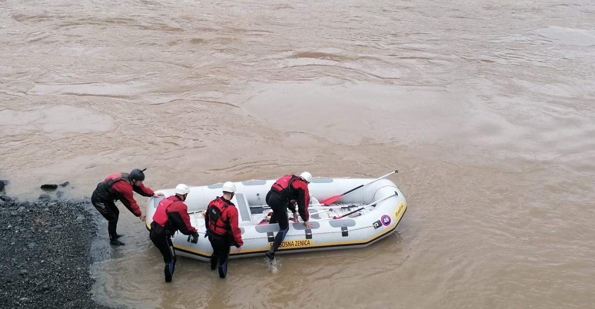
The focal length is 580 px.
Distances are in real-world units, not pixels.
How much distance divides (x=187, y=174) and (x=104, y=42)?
822 cm

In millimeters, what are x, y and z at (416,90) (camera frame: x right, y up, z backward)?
(3008, 1627, -14746)

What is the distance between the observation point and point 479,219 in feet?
31.8

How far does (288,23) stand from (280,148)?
330 inches

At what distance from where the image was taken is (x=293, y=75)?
605 inches

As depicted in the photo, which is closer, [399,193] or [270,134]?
[399,193]

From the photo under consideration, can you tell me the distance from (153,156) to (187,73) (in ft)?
15.1

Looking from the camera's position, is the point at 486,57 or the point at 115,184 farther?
the point at 486,57

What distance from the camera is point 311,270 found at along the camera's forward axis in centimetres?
808

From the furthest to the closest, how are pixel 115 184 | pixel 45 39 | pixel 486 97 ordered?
pixel 45 39
pixel 486 97
pixel 115 184

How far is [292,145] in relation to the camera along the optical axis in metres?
11.9

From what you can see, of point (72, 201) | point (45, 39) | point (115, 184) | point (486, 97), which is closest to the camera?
point (115, 184)

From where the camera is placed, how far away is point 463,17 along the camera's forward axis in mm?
19829

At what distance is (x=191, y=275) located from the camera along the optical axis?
7.72 meters

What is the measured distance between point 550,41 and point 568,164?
7.80 m

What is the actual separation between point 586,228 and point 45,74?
12.9 m

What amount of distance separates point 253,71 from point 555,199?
8.31 m

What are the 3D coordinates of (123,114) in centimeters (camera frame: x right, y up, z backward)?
(-395, 91, -1290)

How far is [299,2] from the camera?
2102cm

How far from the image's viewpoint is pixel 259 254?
8.00 meters

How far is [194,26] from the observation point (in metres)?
18.4

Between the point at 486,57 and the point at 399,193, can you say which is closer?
the point at 399,193

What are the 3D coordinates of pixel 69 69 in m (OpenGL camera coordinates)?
(-6.11, 2.29, -15.19)
